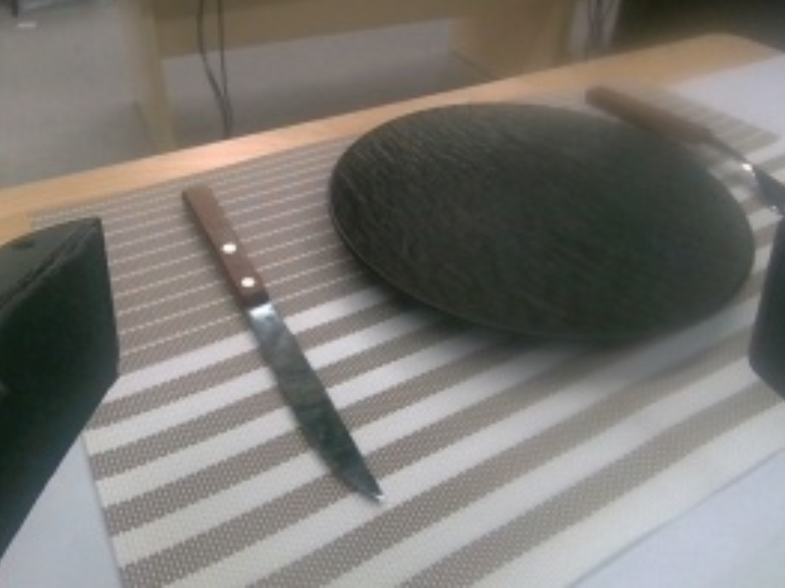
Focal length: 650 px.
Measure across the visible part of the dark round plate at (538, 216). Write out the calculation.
Actual span ≈ 20.0 cm
Edges: (333, 203), (753, 241)
Span in pixels = √((753 - 333)² + (241 - 203)²) = 422 px
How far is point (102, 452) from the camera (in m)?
0.23
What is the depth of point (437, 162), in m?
0.38
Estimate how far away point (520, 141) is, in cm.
39.7
